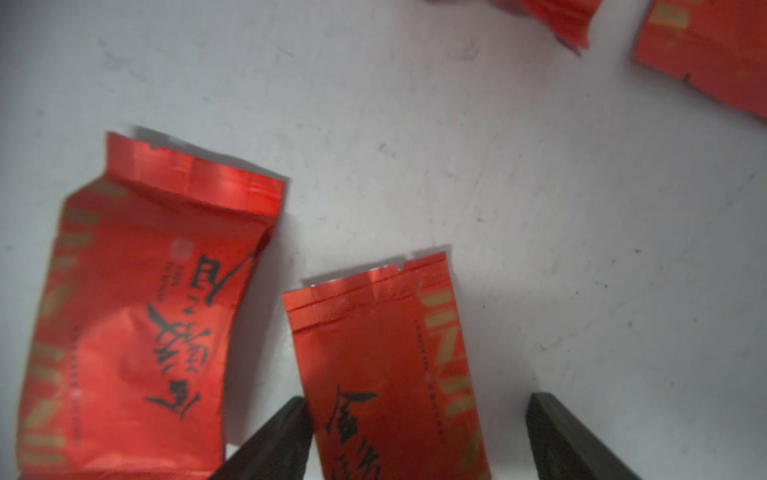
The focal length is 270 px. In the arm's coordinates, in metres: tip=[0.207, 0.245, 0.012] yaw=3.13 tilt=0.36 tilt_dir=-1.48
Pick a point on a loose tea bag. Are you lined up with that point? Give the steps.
Loose tea bag: at (385, 353)
Where the gripper would land: (397, 400)
Offset right in the image ≈ -0.003 m
Offset up in the image ≈ 0.022 m
Image right, in the arm's axes = (cos(yaw), sin(yaw)) = (cos(3.13), sin(3.13)) = (-1.000, 0.012)
Image up, in the arm's axes = (-sin(yaw), cos(yaw)) = (-0.012, -1.000)
Move = offset right × image right + offset up × image up = -0.003 × (-1.000, 0.012) + 0.022 × (-0.012, -1.000) = (0.003, -0.022) m
New position = tip + move = (0.207, 0.245) + (0.003, -0.022) = (0.210, 0.223) m
Length of the move = √(0.003² + (-0.022)²) = 0.022 m
Lined up (within 0.02 m)? 0.022 ≥ 0.02, so no
